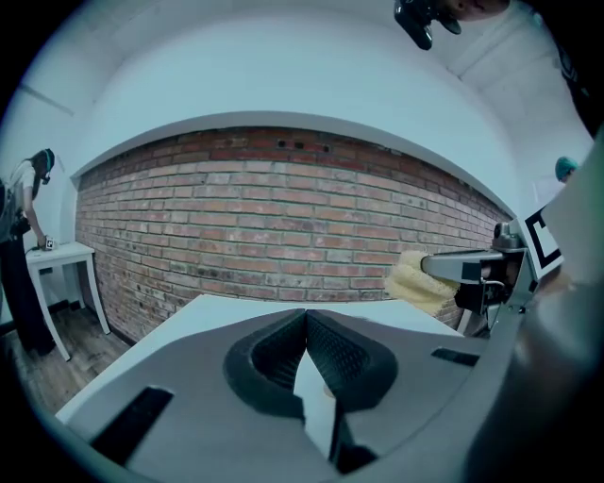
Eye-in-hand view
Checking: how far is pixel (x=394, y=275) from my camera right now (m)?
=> 0.182 metres.
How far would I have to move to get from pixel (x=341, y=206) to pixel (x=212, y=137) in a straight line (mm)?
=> Roughly 671 millimetres in a straight line.
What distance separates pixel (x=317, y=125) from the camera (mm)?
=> Around 470 millimetres.
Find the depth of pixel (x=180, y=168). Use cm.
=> The depth is 50.6 centimetres.
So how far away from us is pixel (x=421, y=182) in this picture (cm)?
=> It's about 60.0 centimetres away.
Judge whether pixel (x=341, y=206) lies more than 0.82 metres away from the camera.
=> No.
